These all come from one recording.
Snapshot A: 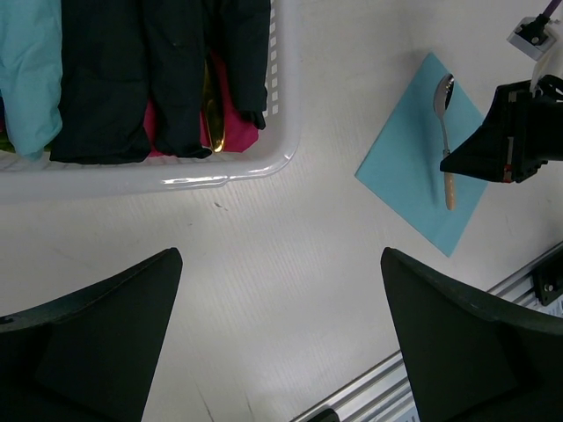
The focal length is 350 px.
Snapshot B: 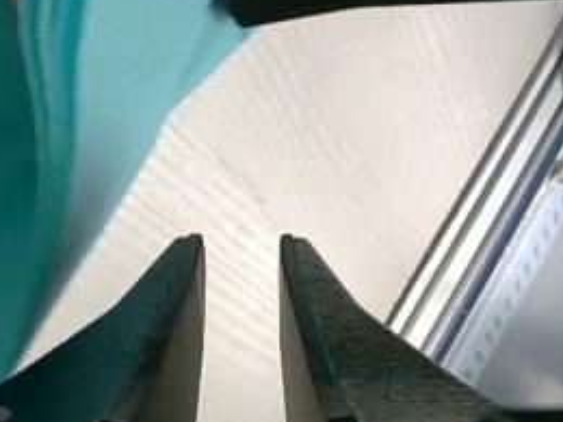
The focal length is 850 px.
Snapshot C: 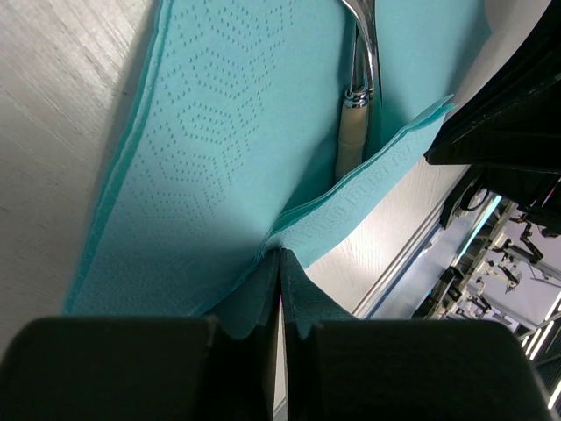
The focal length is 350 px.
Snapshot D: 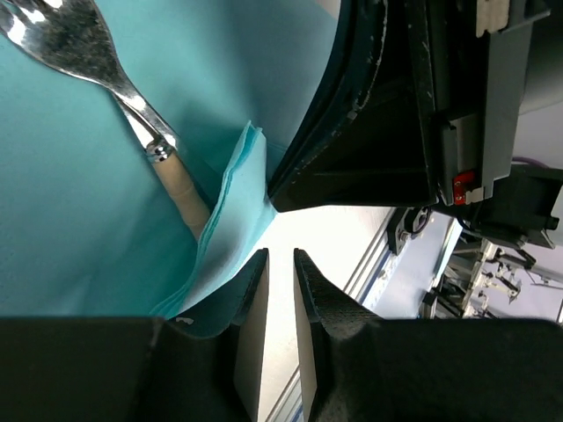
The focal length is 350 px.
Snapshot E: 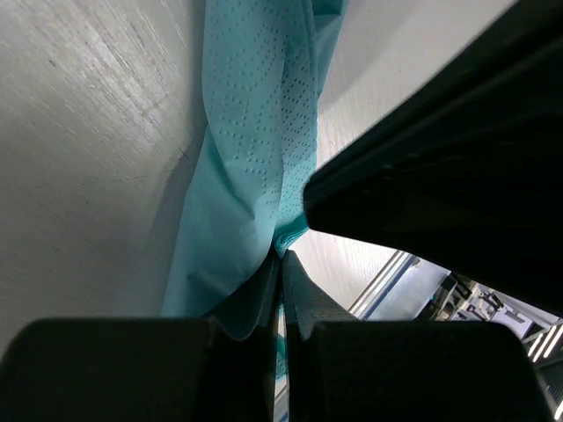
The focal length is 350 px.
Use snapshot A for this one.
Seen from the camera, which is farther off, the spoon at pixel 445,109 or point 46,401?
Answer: Looks like the spoon at pixel 445,109.
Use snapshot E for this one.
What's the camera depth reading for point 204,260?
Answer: Its depth is about 0.111 m.
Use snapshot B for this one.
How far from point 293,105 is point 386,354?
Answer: I get 0.150 m.
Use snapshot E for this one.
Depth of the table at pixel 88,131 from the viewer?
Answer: It's 0.070 m away.
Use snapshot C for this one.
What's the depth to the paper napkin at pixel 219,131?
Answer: The paper napkin at pixel 219,131 sits about 0.087 m away.
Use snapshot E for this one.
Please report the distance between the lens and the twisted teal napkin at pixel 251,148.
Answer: Around 0.097 m.
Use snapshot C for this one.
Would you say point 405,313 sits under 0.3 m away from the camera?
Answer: no
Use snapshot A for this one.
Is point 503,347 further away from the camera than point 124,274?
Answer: no
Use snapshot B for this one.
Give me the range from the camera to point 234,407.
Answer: I'd say 0.271 m.
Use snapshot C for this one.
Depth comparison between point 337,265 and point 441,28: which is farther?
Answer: That would be point 337,265.
